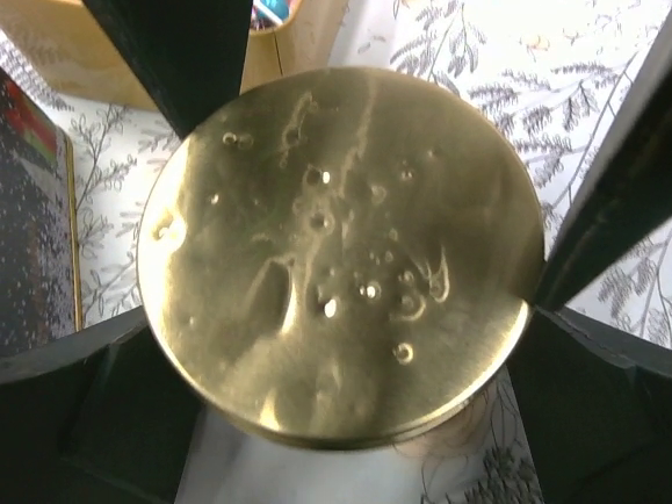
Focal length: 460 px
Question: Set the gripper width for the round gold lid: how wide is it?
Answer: 3.0 inches

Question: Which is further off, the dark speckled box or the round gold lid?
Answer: the dark speckled box

